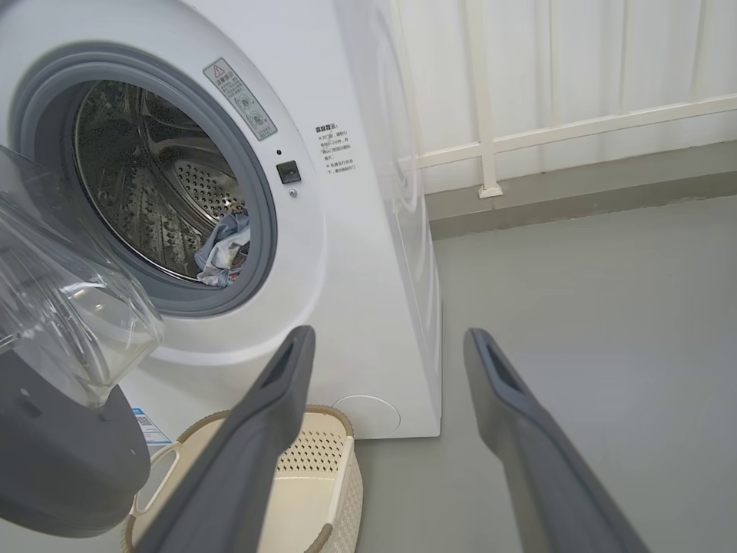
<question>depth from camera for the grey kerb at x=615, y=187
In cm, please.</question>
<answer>98.2 cm</answer>
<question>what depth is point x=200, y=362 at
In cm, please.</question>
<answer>55.8 cm</answer>
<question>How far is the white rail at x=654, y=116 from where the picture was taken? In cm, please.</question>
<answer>95.5 cm</answer>
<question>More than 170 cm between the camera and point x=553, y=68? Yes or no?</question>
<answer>No</answer>
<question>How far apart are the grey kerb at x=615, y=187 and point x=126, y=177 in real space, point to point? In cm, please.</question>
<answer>113.6 cm</answer>
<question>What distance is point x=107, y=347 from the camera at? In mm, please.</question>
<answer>301 mm</answer>
